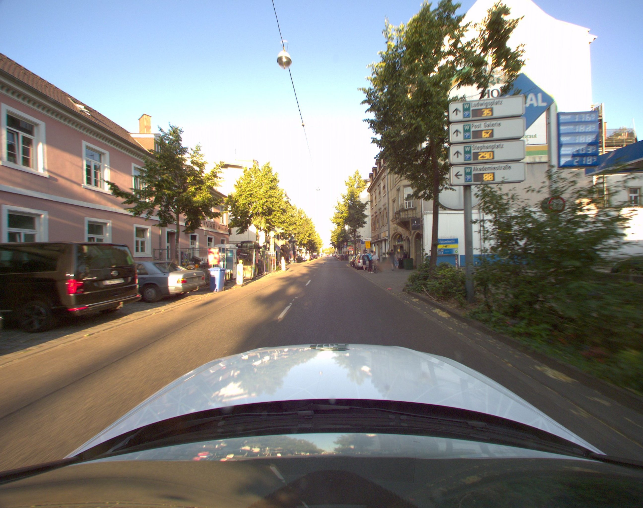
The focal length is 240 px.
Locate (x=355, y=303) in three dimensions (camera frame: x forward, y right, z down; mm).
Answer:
(7499, 919, 1559)

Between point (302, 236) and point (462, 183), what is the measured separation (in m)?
43.2

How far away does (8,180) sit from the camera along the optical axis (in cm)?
929

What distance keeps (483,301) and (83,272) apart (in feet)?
28.6

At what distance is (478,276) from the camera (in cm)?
507

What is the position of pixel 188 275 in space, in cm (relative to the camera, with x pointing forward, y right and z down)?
(869, -496, 82)

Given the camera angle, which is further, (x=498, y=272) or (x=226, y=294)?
(x=226, y=294)

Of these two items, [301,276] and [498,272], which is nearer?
[498,272]

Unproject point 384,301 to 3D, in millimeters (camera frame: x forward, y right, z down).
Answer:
(7680, 1861, 1528)

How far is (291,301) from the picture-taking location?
804 cm

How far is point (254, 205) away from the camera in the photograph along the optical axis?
22591mm

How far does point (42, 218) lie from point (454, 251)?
23398mm

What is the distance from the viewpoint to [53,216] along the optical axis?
10788 millimetres

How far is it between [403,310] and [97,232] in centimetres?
1655

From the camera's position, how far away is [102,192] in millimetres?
13103

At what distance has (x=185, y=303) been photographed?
327 inches

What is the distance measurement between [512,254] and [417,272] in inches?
186

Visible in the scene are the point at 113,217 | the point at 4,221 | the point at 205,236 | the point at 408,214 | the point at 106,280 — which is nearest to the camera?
the point at 106,280

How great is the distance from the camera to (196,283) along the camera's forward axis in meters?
9.16

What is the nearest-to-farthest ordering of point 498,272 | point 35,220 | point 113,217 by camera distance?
point 498,272
point 35,220
point 113,217

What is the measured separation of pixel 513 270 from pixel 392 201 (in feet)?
78.0

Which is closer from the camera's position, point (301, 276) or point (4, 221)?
point (4, 221)

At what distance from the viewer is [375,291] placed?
9.72 meters
